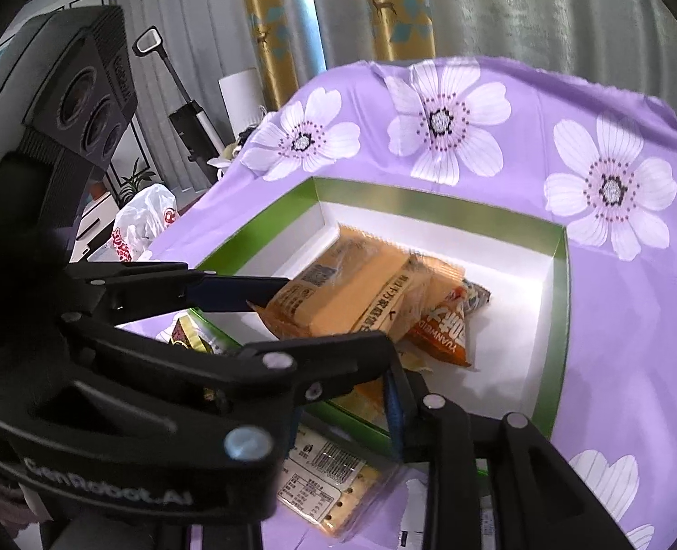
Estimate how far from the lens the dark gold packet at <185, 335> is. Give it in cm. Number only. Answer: 19.1
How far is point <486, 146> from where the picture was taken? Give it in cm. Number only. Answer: 35.4
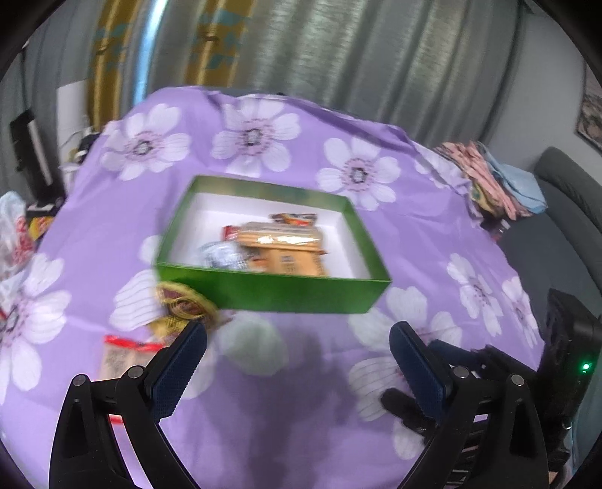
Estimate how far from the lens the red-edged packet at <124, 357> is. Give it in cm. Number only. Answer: 16.5
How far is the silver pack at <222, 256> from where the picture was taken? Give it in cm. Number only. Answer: 25.4
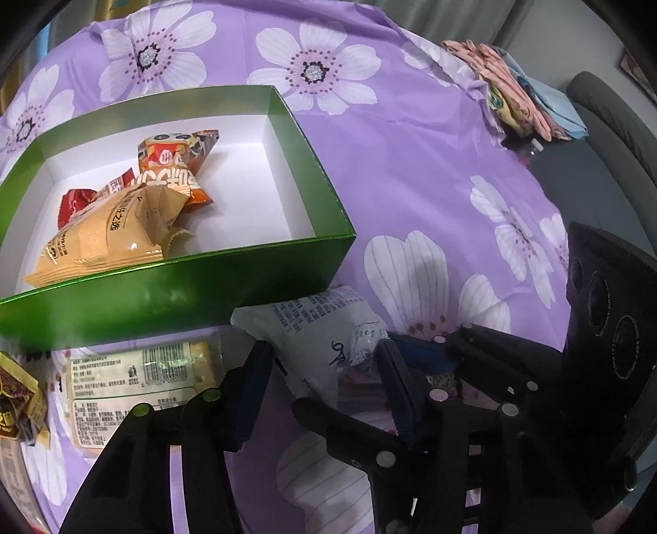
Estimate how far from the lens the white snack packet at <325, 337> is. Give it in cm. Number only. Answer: 10.9
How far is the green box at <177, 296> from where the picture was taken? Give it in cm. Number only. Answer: 9.3
